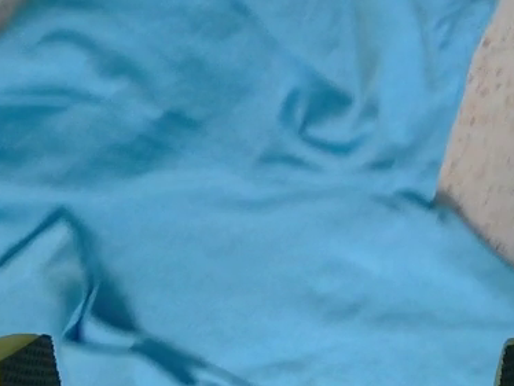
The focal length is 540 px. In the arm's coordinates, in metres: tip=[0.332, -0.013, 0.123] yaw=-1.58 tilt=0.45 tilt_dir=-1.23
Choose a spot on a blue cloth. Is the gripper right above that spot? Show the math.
Blue cloth: pixel (175, 175)
Going straight down, the gripper lands at: (146, 177)
Offset right in the image ~ 0.010 m
Offset up in the image ~ -0.002 m
Image right, in the arm's axes = (cos(yaw), sin(yaw)) = (cos(-1.58), sin(-1.58)) = (-0.009, -1.000)
Image up, in the arm's axes = (-sin(yaw), cos(yaw)) = (1.000, -0.009)
Move = offset right * image right + offset up * image up = 0.010 * (-0.009, -1.000) + (-0.002) * (1.000, -0.009) = (-0.002, -0.010) m
New position = tip + move = (0.332, -0.013) + (-0.002, -0.010) = (0.330, -0.023) m
Distance to move = sqrt((-0.002)**2 + (-0.010)**2) = 0.010 m
Lined up (within 0.02 m)? 0.010 < 0.02, so yes
